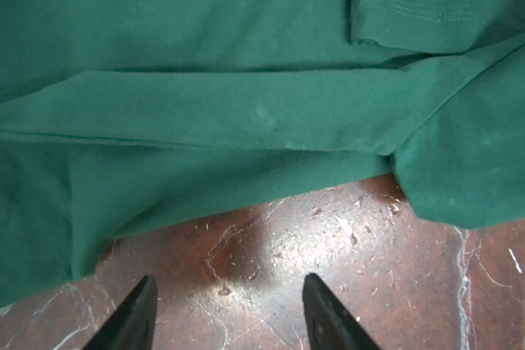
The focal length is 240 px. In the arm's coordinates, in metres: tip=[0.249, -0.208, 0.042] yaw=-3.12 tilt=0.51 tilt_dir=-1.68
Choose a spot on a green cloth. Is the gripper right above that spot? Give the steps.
Green cloth: at (126, 88)
Spot straight below the gripper: (224, 256)
Error right in the picture ≈ -0.044 m
Error up in the picture ≈ 0.077 m
Picture right, in the arm's axes = (cos(yaw), sin(yaw)) = (cos(-3.12), sin(-3.12)) = (-1.000, -0.022)
Picture up, in the arm's axes = (-sin(yaw), cos(yaw)) = (0.022, -1.000)
Move = error right * picture right + error up * picture up = -0.044 * (-1.000, -0.022) + 0.077 * (0.022, -1.000) = (0.046, -0.076) m
Target = tip + move = (0.249, -0.208) + (0.046, -0.076) = (0.295, -0.284) m
Length of the move = sqrt(0.046^2 + (-0.076)^2) = 0.089 m
Lined up (within 0.02 m)? 0.089 >= 0.02, so no
